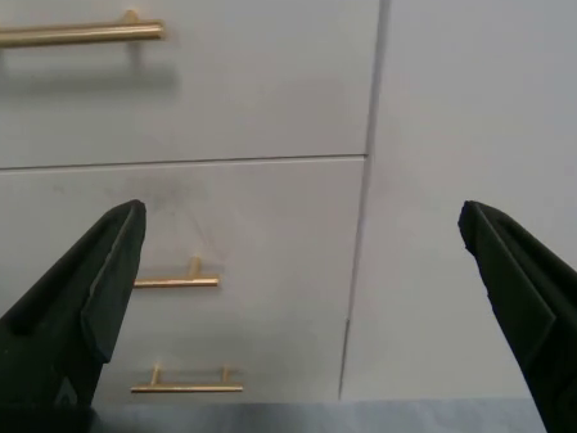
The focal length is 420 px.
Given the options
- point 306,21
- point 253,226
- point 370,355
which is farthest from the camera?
point 370,355

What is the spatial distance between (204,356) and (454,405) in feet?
1.48

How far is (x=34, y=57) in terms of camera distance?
9.80 inches

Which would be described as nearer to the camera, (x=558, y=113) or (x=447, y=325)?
(x=558, y=113)

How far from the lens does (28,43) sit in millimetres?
213

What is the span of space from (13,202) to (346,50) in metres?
0.28

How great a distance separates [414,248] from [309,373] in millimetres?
269

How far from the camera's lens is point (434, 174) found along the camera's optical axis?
328 mm

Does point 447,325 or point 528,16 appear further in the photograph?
point 447,325

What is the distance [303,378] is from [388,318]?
0.18m

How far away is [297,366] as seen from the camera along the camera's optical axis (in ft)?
1.80

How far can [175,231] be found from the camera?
1.176 feet

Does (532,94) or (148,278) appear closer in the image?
(532,94)

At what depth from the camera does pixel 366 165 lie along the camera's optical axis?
31.8 centimetres

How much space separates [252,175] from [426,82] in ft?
0.45

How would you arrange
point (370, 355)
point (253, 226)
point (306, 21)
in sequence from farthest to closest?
point (370, 355) > point (253, 226) > point (306, 21)

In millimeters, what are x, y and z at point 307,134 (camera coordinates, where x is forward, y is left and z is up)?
(296, -13, 58)

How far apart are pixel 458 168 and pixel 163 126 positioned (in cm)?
22.1

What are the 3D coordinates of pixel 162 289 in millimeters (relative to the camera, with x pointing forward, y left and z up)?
(417, 128, -74)

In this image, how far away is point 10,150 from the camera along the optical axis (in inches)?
11.63

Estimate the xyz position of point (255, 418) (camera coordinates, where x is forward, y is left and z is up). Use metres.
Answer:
(0.701, 0.057, -0.344)

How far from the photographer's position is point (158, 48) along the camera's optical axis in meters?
0.25

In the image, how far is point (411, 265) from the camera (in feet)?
1.34
